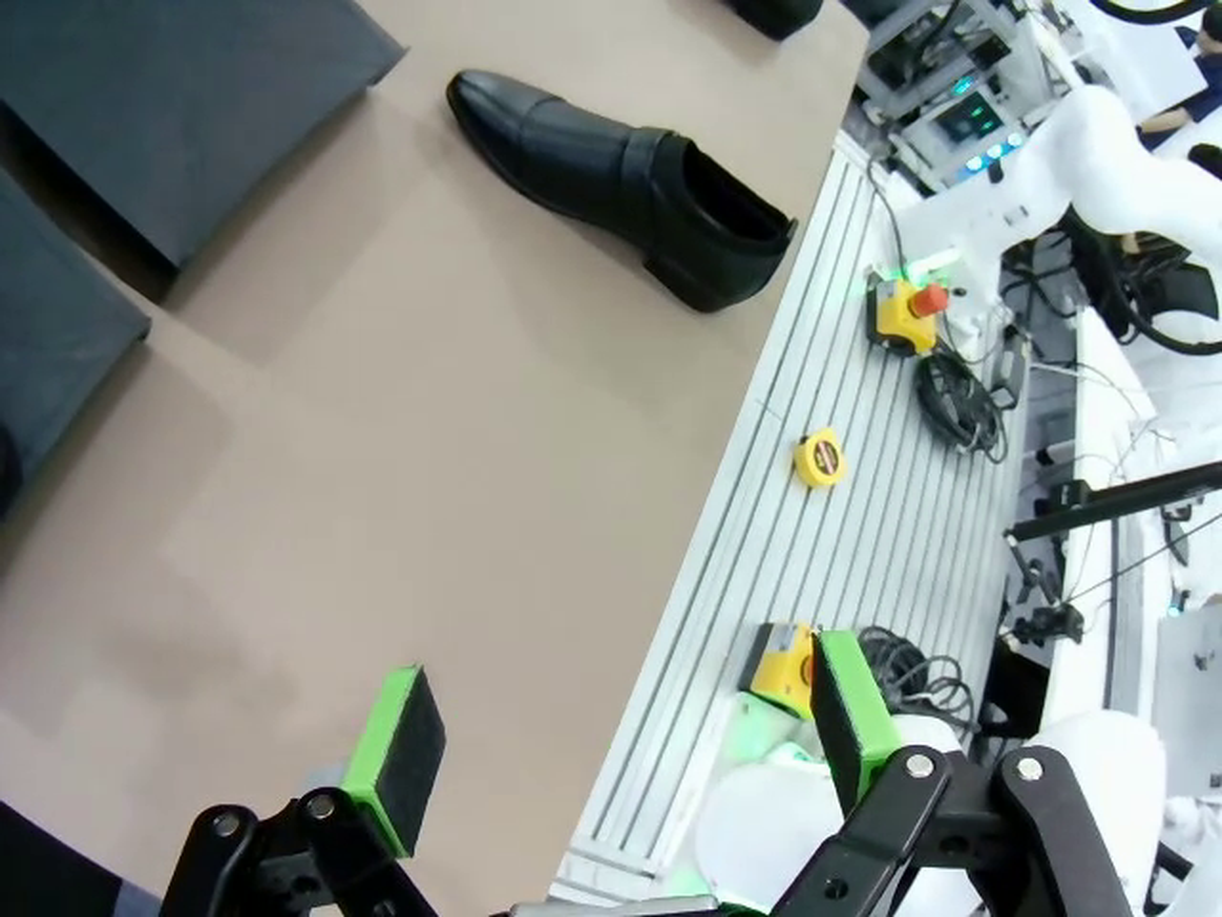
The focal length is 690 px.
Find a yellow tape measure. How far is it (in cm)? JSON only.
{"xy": [821, 461], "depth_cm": 73.2}
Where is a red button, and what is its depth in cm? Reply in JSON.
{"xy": [936, 298], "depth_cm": 78.3}
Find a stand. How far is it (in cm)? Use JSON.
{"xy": [174, 86], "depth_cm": 28.4}
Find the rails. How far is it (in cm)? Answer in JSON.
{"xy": [764, 575], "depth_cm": 68.8}
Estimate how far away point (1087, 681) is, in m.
0.805
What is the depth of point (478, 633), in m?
0.396
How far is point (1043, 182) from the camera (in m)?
0.705
